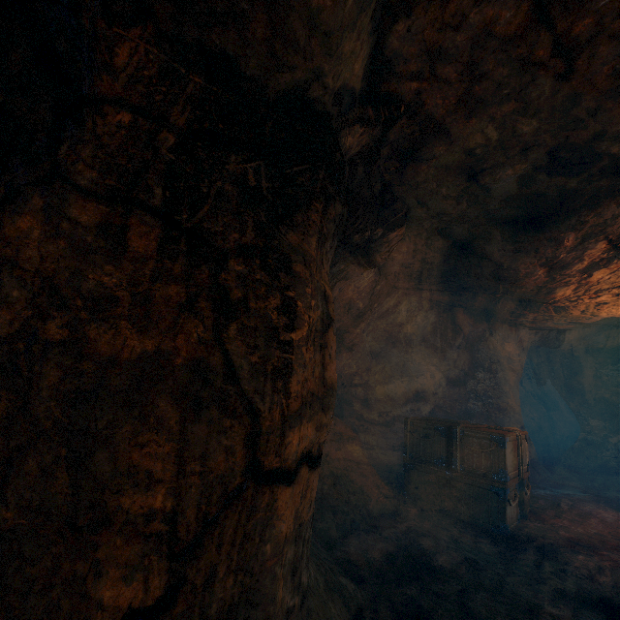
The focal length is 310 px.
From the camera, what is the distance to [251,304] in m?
2.05

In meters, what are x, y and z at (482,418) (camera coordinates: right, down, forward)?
(5.99, 3.78, 10.74)

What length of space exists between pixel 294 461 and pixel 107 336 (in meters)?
1.43

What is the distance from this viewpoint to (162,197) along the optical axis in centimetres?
211

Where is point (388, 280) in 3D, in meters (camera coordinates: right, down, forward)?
(2.04, -0.76, 8.02)

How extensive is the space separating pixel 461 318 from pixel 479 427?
4.49 meters

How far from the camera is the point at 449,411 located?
36.6 feet

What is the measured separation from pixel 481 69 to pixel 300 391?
3.30 metres

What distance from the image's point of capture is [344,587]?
11.1 ft

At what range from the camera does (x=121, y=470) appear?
167 centimetres

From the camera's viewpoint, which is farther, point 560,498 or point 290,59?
point 560,498

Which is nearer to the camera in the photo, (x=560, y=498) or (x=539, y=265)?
(x=539, y=265)

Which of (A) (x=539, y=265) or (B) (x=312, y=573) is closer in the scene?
(B) (x=312, y=573)

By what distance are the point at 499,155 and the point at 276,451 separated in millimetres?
4148

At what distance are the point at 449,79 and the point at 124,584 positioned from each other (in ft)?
14.4

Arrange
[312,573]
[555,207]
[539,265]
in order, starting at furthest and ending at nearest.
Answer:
[539,265] → [555,207] → [312,573]

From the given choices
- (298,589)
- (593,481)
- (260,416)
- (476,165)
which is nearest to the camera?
(260,416)

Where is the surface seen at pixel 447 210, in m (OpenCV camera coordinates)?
(2.17, -1.57, 4.91)

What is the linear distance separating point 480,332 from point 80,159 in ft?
38.6

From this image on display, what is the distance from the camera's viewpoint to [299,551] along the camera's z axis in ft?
7.46

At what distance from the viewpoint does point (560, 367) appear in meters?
14.2

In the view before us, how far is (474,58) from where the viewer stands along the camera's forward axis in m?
2.77

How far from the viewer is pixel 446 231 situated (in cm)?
554
